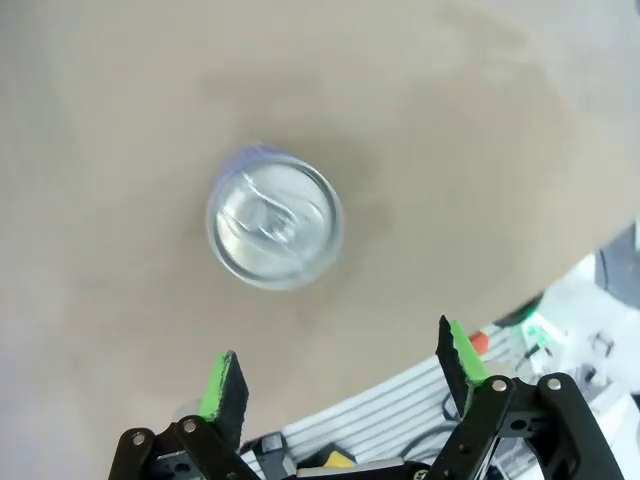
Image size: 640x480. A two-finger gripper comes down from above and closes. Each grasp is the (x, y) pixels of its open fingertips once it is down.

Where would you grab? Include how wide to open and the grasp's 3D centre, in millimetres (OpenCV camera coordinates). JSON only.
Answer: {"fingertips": [[198, 244], [341, 177]], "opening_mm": 75, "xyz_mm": [-23, -17, 167]}

